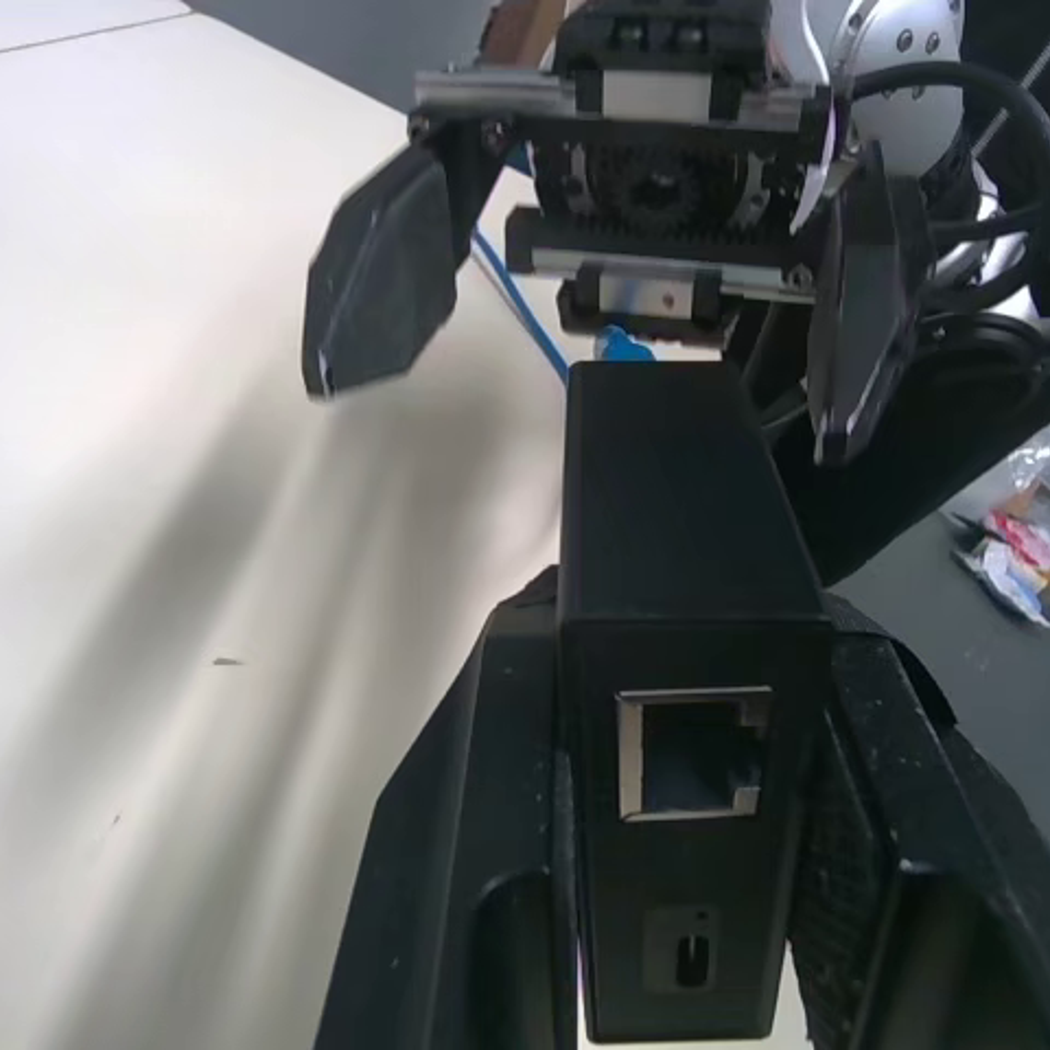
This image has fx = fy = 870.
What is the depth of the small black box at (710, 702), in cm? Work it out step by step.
Actual span ≈ 2.1 cm
Opposite edges: (561, 702), (825, 702)
Span in the image = 825 − 561 = 264 px
Distance from the camera = focal length × actual span / span in the image = 870 × 2.1 / 264 = 6.9 cm
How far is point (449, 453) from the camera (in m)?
0.311
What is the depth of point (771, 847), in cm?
7.2
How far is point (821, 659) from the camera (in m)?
0.066
